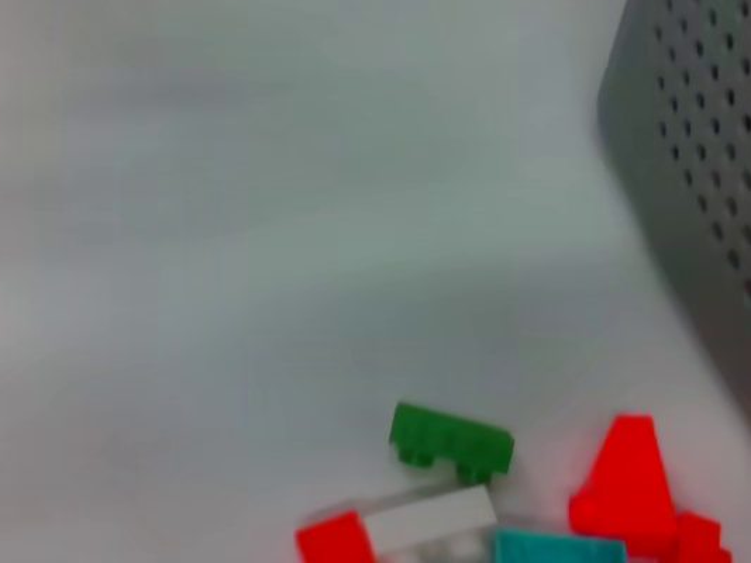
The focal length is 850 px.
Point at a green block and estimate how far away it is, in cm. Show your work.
Pixel: (451, 441)
Endpoints: (390, 429), (511, 464)
Span in pixels = √((511 - 390)² + (464 - 429)²) = 126 px
Physical span ≈ 3.2 cm
Depth = focal length · physical span / span in pixels = 850 · 3.2 / 126 = 21.6 cm
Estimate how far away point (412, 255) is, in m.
0.278
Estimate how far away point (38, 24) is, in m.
0.345
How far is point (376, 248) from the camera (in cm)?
27.9
